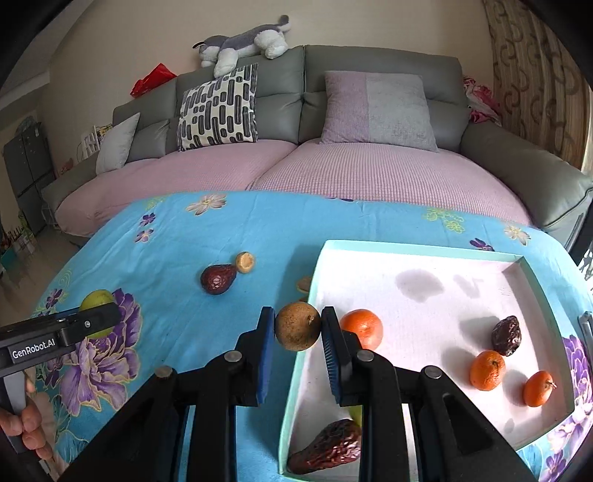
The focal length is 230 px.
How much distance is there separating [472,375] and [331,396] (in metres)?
0.12

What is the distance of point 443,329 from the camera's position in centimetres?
17.9

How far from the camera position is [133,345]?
0.619 ft

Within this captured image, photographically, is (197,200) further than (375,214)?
Yes

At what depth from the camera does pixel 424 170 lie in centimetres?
46.0

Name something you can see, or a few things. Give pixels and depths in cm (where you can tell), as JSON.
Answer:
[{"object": "patterned cushion", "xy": [219, 108], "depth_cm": 74.5}, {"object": "dark red pear-shaped fruit", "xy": [218, 279], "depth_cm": 23.4}, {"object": "plush dog", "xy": [245, 43]}, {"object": "blue floral tablecloth", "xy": [178, 260], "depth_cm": 29.6}, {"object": "wrinkled dark red fruit", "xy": [326, 451]}, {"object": "grey sofa", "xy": [371, 63]}]

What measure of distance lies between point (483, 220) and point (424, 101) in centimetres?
59.5

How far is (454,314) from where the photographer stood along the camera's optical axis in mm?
188

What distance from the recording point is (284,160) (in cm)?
60.6

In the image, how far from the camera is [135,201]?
48.3 centimetres

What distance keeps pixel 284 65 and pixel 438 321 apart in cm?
115.2

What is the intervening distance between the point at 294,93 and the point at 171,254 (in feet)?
3.04

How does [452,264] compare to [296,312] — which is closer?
[296,312]

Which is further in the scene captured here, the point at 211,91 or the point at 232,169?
the point at 211,91

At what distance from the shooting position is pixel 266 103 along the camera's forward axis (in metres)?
0.84

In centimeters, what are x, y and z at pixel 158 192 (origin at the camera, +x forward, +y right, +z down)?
(55.7, -40.0, -18.2)

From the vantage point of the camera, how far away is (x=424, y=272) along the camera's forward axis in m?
0.24

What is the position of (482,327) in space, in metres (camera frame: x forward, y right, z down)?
(0.169, 0.196, 0.075)
